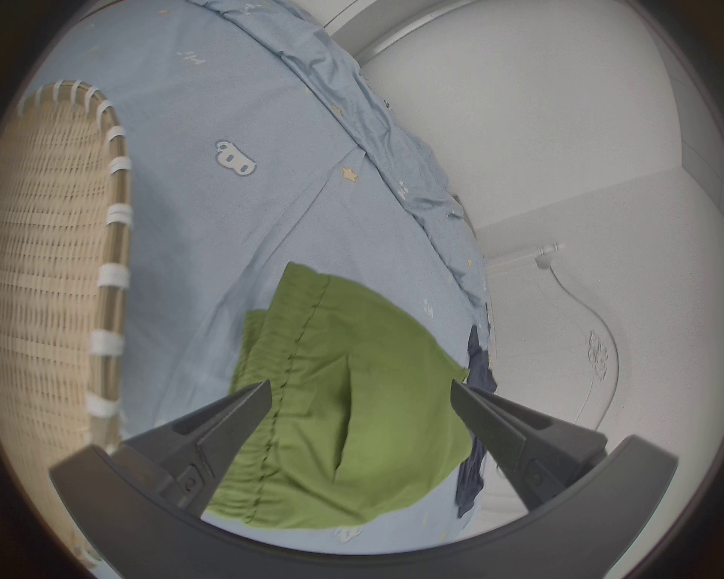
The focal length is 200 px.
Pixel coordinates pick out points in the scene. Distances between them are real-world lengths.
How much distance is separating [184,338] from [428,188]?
0.576 meters

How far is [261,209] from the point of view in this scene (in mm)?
170

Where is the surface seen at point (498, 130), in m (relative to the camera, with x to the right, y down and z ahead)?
(0.891, -1.036, 0.882)

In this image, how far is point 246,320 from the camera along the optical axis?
0.426 feet

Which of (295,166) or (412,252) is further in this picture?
(412,252)

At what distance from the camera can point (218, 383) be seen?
113 mm

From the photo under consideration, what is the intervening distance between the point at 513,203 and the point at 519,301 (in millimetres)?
889

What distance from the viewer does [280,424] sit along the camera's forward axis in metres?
0.110

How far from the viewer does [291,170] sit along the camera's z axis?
208 millimetres

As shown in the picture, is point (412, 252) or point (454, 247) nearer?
point (412, 252)

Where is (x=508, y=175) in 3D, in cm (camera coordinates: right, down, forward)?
(107.4, -84.0, 109.3)

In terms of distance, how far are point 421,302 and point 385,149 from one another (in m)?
0.349

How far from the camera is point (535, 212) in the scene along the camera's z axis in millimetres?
1170

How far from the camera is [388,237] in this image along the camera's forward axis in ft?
1.130

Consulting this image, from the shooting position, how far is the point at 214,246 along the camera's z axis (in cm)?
13.2

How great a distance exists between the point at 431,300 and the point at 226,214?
40.9 centimetres

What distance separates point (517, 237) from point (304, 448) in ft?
5.575

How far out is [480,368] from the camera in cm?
60.1

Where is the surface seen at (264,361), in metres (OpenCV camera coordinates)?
(-0.064, 0.047, 0.115)

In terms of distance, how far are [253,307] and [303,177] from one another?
0.571ft

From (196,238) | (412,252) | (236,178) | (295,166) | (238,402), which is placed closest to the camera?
(238,402)

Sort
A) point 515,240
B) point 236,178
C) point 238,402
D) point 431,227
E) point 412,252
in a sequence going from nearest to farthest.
point 238,402, point 236,178, point 412,252, point 431,227, point 515,240

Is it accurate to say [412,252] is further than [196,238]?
Yes
